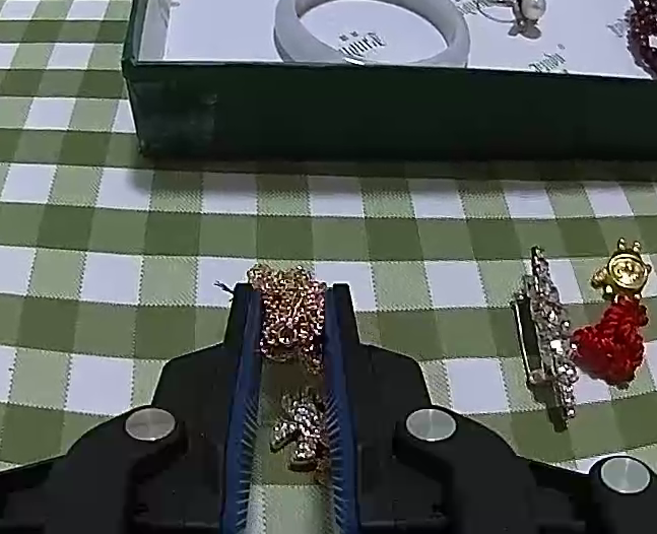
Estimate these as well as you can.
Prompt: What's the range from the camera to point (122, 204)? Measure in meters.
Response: Close to 0.159 m.

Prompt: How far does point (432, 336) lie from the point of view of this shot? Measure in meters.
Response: Roughly 0.150 m.

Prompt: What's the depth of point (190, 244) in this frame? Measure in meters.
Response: Somewhere near 0.155 m.

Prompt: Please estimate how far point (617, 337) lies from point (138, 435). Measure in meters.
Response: Approximately 0.117 m.

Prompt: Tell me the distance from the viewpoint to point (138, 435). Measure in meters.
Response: The depth is 0.076 m.

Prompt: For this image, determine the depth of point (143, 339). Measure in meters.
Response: About 0.140 m from the camera.

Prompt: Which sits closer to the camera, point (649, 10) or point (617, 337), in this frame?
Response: I'd say point (617, 337).

